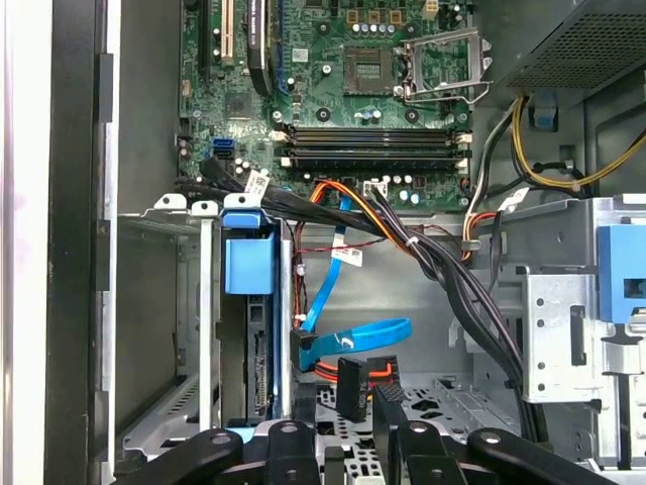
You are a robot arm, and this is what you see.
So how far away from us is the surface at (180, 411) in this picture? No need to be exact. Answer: 234mm.
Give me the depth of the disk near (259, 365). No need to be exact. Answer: 195mm.
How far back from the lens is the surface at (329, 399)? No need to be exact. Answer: 291mm.
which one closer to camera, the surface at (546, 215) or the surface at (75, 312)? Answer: The surface at (75, 312).
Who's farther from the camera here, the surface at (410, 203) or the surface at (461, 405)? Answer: The surface at (410, 203).
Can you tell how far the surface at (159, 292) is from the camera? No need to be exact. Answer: 296mm.
